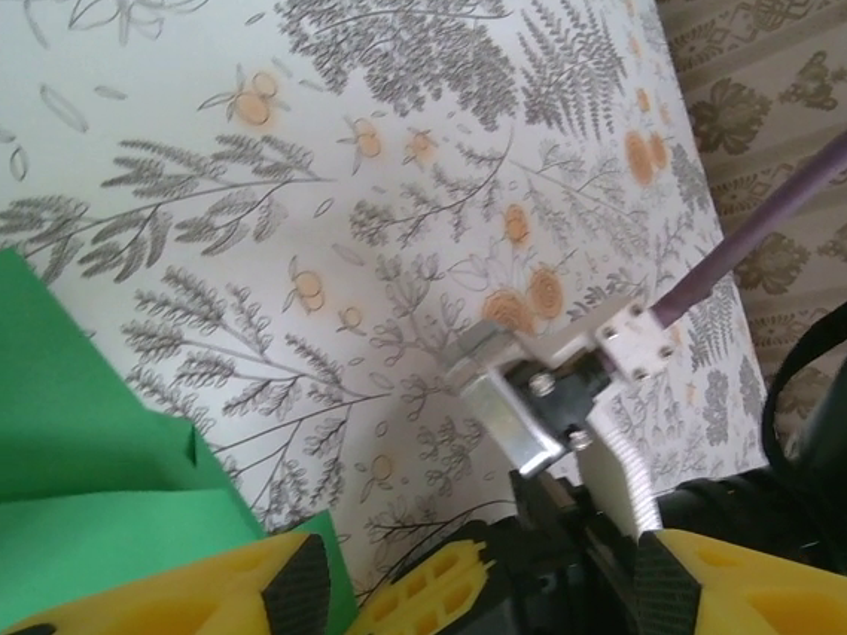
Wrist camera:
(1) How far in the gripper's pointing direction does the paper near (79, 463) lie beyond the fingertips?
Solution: 41 mm
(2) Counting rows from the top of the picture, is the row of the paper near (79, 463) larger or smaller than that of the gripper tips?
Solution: Smaller
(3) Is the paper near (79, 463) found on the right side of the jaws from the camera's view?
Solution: No
